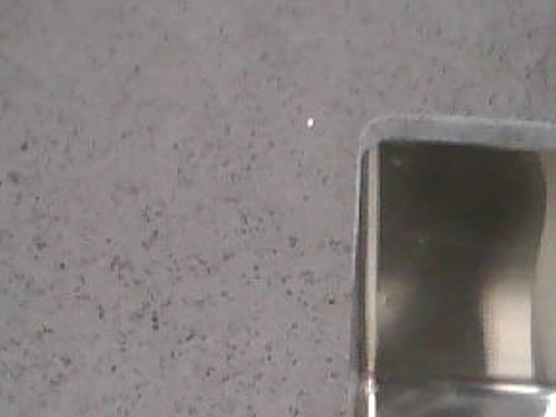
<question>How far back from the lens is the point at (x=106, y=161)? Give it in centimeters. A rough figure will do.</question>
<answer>Roughly 41cm</answer>
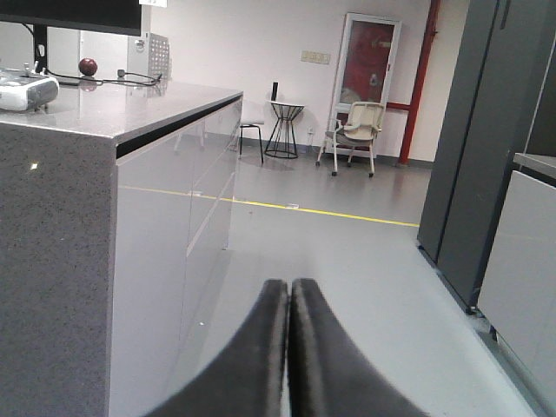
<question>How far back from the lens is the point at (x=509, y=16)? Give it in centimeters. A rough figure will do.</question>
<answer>Roughly 217cm</answer>
